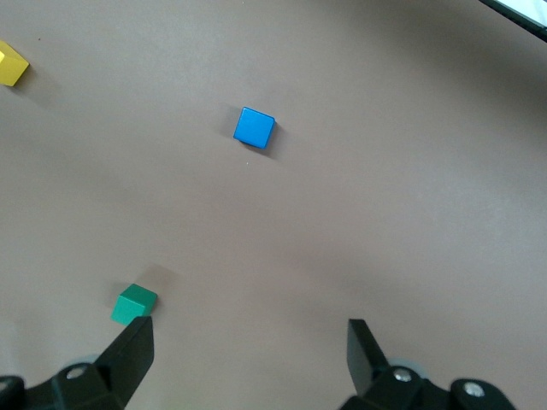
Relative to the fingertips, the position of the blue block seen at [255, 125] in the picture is higher.
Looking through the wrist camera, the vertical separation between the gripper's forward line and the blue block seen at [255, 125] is 14.0 centimetres up.
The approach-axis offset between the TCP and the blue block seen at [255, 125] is 34.8 centimetres.
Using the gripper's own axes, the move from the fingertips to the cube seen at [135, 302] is 21.3 centimetres left, 13.9 centimetres down and 35.7 centimetres forward.
